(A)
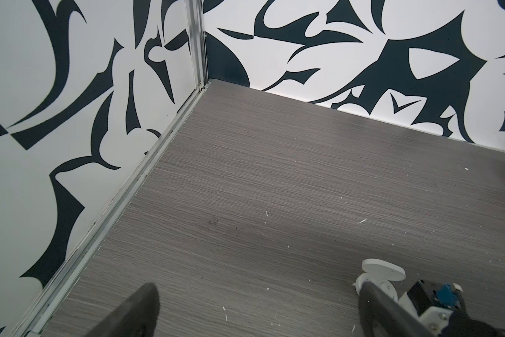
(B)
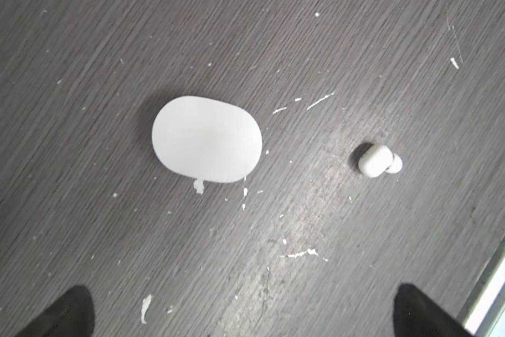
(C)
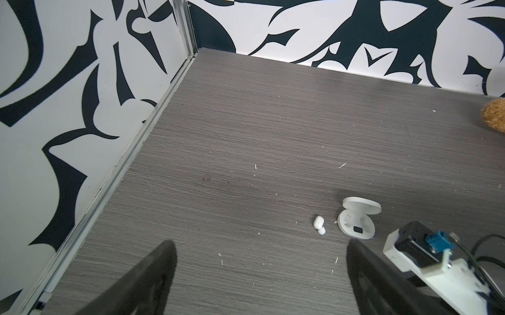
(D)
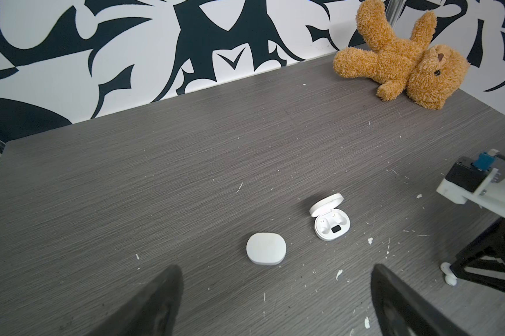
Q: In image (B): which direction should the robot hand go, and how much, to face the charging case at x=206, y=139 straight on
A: That's 0.016 meters left and 0.008 meters up.
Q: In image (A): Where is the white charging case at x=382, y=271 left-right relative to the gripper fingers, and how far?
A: My estimate is 0.195 meters right.
